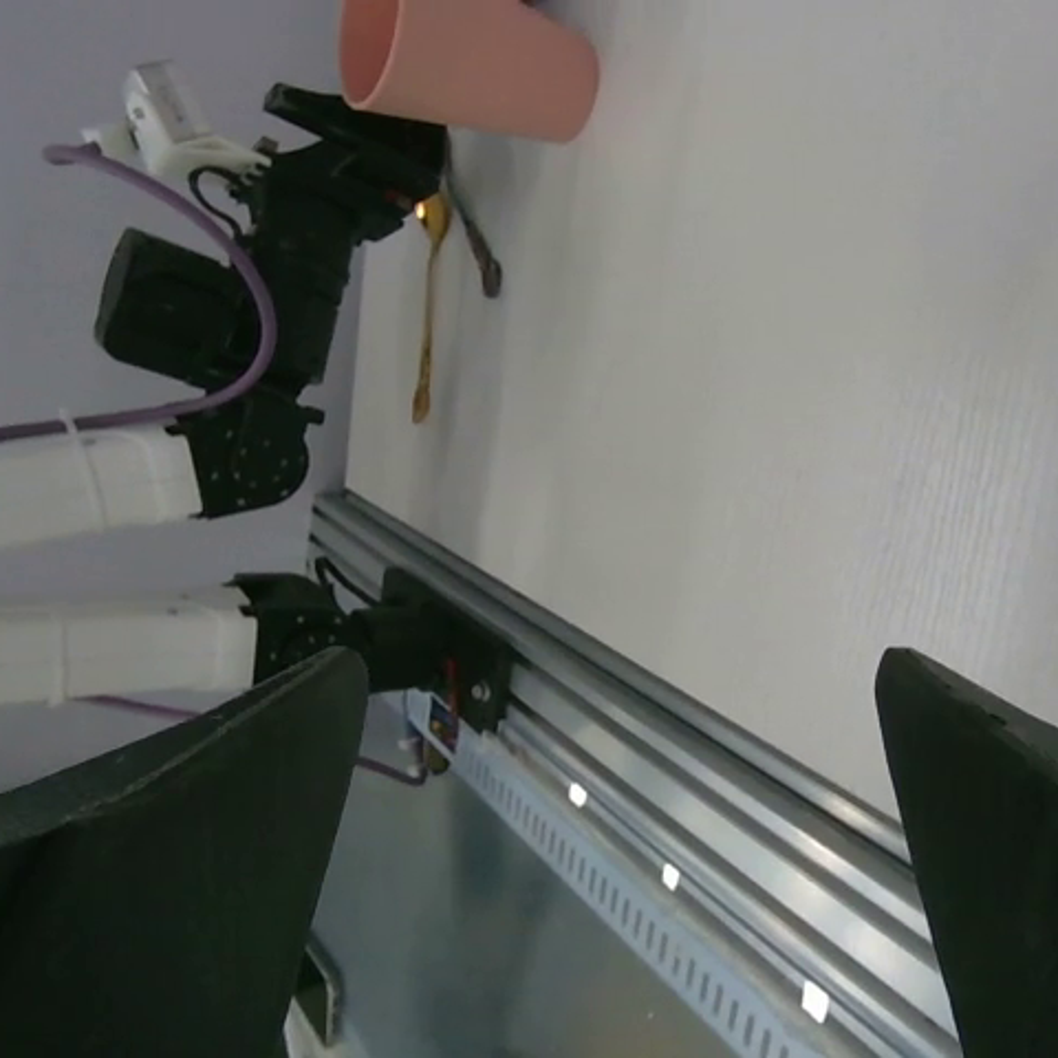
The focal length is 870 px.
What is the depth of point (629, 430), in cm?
48.1
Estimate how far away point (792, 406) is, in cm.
38.9
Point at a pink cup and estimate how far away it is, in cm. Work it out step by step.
Location: (477, 65)
Edges: (339, 43), (597, 79)
Apparent size = √((597 − 339)² + (79 − 43)²) = 260 px
Physical size ≈ 14.4 cm
Distance = focal length × physical size / apparent size = 870 × 14.4 / 260 = 48.2 cm
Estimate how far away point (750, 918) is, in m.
0.415
